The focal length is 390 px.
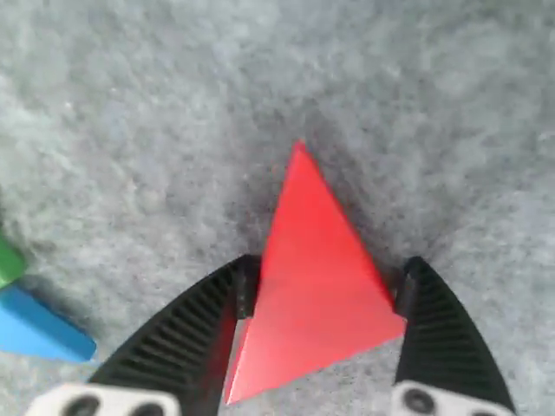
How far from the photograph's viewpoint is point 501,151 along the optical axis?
8.8 cm

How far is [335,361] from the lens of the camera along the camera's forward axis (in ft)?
0.401

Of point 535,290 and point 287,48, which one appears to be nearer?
point 287,48

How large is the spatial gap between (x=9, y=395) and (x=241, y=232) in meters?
0.131

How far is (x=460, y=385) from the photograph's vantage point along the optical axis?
0.260 feet

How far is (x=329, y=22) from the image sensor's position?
0.077 metres

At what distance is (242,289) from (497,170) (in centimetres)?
7.0

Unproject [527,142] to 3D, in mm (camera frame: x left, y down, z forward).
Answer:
(-53, -14, 86)

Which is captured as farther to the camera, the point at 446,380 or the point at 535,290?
the point at 535,290

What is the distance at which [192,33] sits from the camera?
8.1 cm

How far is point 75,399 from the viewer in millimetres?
71

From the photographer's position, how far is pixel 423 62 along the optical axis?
7.9 cm

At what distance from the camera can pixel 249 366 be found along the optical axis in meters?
0.127

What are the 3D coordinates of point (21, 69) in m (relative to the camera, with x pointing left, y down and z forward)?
(0.059, -0.031, 0.087)

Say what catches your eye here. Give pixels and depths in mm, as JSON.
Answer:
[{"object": "red wooden triangle", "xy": [310, 289], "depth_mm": 109}]

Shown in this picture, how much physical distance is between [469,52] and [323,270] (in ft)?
0.200

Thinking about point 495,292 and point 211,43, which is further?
point 495,292

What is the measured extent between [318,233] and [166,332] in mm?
43
